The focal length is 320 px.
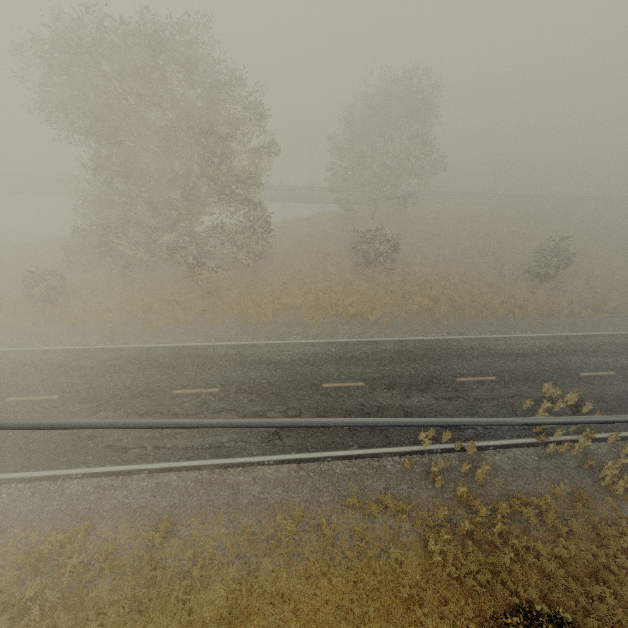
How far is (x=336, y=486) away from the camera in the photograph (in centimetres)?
1264

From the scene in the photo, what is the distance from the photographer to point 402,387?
16531 mm

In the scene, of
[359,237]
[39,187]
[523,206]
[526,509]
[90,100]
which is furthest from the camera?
[523,206]

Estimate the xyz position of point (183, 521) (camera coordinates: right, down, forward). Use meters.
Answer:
(-4.71, 7.48, 11.38)

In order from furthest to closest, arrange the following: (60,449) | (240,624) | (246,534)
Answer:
(60,449) > (246,534) > (240,624)

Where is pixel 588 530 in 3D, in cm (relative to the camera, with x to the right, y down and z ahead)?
(1036, 816, 1190)

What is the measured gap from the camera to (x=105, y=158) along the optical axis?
748 inches

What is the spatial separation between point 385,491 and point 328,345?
8474mm

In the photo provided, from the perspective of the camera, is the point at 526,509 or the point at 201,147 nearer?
the point at 526,509

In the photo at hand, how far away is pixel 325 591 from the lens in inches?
401

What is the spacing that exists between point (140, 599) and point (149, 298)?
16.8 m

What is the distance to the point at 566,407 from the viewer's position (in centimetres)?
1612

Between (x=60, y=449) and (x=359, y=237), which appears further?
(x=359, y=237)

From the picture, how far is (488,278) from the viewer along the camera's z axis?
1038 inches

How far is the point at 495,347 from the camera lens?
64.3 feet

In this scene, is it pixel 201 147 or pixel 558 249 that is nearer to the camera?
pixel 201 147

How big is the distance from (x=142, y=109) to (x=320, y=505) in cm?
1947

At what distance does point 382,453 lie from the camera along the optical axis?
1371cm

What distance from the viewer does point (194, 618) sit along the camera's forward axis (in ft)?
30.9

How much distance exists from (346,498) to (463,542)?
14.3ft

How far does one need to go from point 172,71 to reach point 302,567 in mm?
22828
